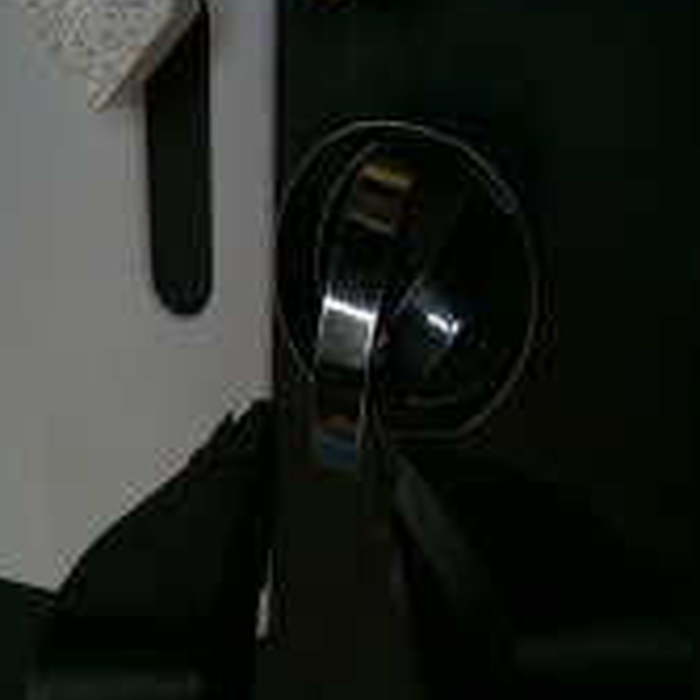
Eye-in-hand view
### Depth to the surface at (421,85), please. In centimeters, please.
18.3 centimeters

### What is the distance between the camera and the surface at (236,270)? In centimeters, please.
20.8 centimeters

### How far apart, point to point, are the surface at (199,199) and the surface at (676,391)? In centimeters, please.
14.6 centimeters

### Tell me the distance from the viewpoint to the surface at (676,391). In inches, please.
7.5 inches

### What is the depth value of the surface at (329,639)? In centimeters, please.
23.7 centimeters

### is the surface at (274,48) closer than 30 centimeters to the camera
yes

